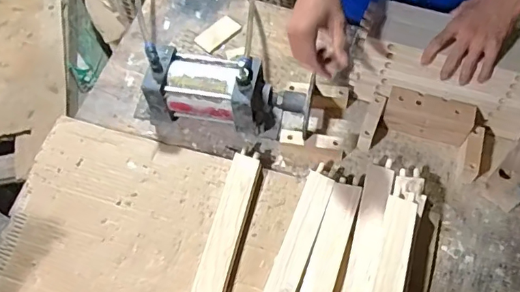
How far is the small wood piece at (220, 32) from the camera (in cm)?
95.7
